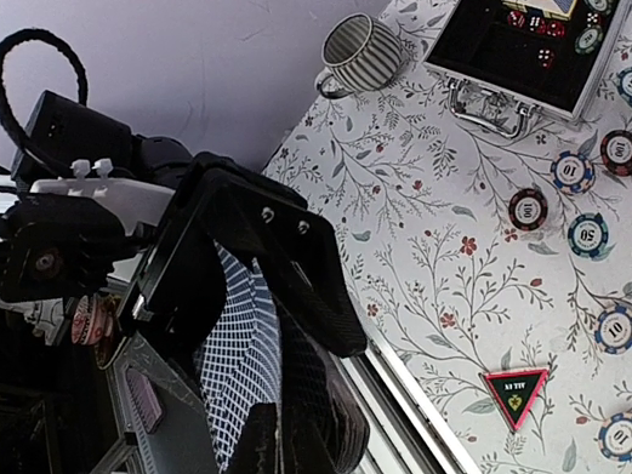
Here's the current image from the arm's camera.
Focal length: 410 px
**Distance from the end of the fingers to the small triangle at (x=513, y=390), please.
(A) 125.2 cm (B) 249.9 cm (C) 31.4 cm (D) 62.7 cm**
C

